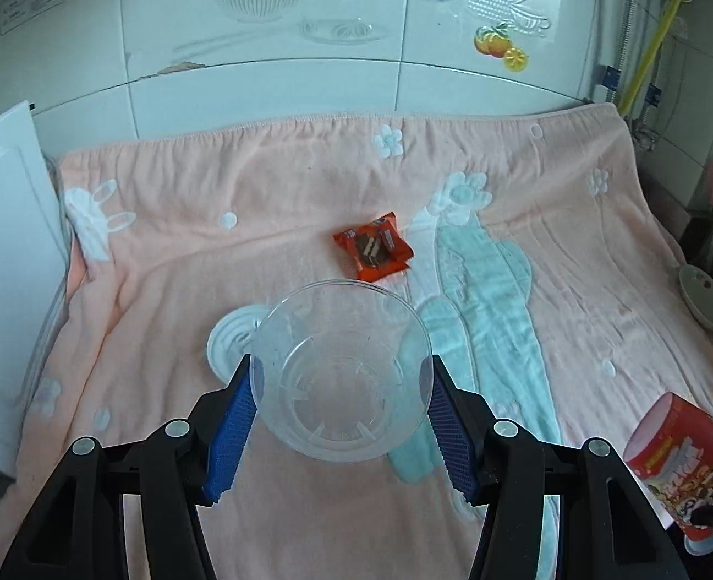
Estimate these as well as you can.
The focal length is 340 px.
How far from the pink blanket at column 285, row 553 is the point at column 118, row 384 in m? No need to be exact. Leave out the unit. Answer: 0.21
Please report the distance between the lens and the orange snack wrapper. Report lengths in m. No need to be exact. Leave out the unit. Answer: 0.39
Find a tiled wall. Give the pixel, then the depth in m. Answer: column 340, row 30, 0.30 metres
Find the distance between the point at column 298, row 148 and the camera. Report lengths in m. No need to be exact. Leave out the unit. Answer: 0.36
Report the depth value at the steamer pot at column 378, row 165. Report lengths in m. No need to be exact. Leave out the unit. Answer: not in this picture
